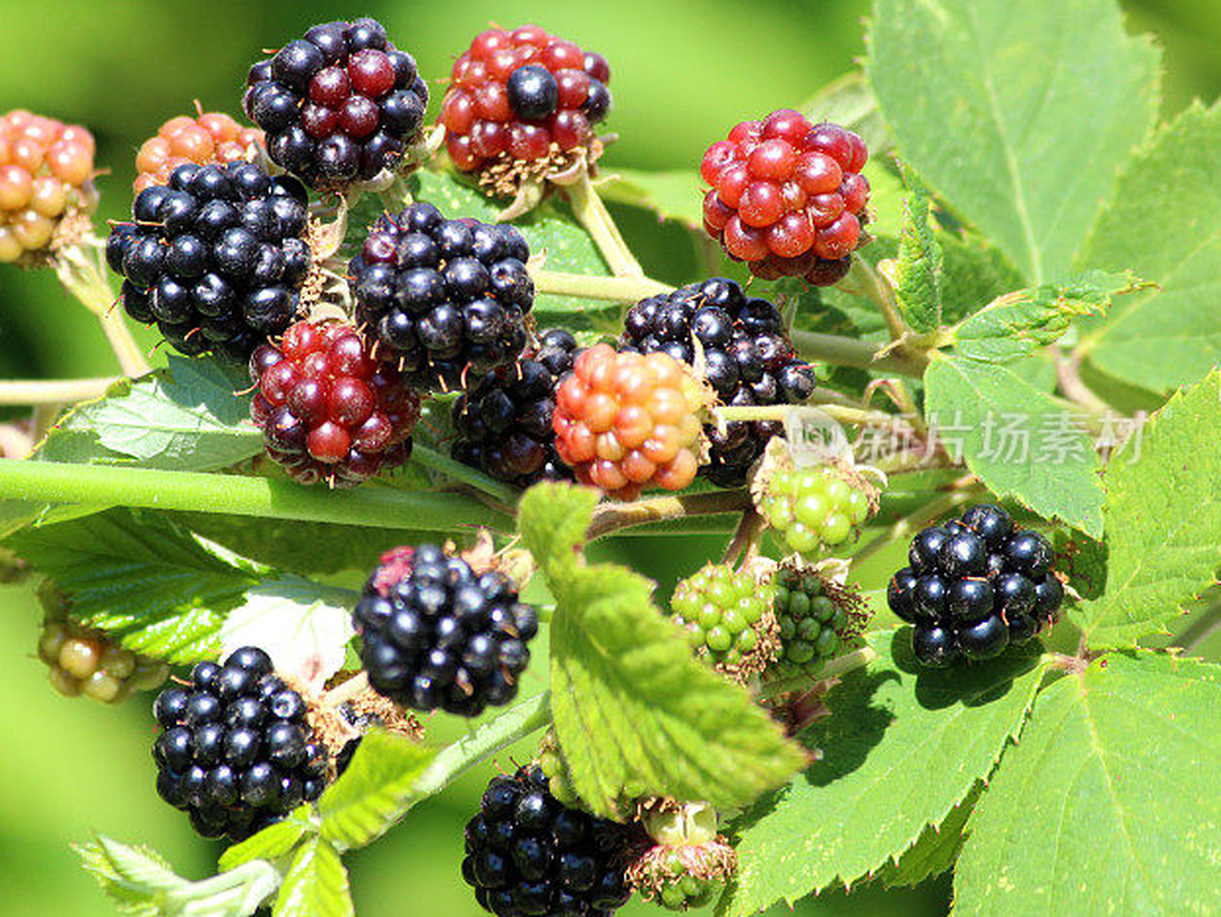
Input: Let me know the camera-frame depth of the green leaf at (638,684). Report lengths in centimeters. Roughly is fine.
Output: Roughly 19 centimeters.
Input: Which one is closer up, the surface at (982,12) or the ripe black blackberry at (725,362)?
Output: That's the ripe black blackberry at (725,362).
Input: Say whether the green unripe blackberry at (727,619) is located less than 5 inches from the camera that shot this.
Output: no
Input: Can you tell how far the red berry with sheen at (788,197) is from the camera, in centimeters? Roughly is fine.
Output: It's roughly 21 centimeters from the lens.
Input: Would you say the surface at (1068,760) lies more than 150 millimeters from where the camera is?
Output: yes
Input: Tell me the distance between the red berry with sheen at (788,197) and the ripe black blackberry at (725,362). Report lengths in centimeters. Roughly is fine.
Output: Straight line: 2 centimeters.
